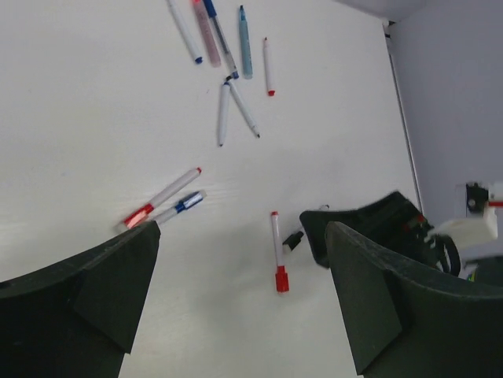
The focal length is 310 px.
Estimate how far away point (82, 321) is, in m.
0.08
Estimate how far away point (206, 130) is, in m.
0.37
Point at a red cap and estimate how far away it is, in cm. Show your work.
Pixel: (281, 276)
Opposite edges: (280, 266), (283, 292)
Apparent span = √((283 − 280)² + (292 − 266)²) = 26 px
Actual span ≈ 3.3 cm
Distance from the camera = focal length × actual span / apparent span = 310 × 3.3 / 26 = 39.3 cm
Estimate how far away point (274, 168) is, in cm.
42.4
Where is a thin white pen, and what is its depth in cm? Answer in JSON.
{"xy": [178, 20], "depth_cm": 36.4}
